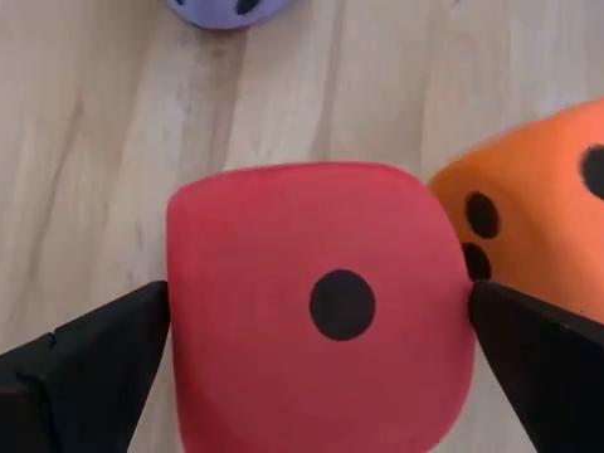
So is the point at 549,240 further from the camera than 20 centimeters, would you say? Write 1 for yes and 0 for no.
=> 0
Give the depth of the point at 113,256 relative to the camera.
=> Roughly 17 centimeters.
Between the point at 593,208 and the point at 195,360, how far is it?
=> Roughly 11 centimeters.
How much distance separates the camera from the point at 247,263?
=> Roughly 10 centimeters.
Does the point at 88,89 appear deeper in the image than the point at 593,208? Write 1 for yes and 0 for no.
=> 1
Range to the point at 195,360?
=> Roughly 9 centimeters.
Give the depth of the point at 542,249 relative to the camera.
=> Roughly 13 centimeters.
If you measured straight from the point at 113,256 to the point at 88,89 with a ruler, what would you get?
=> Roughly 8 centimeters.
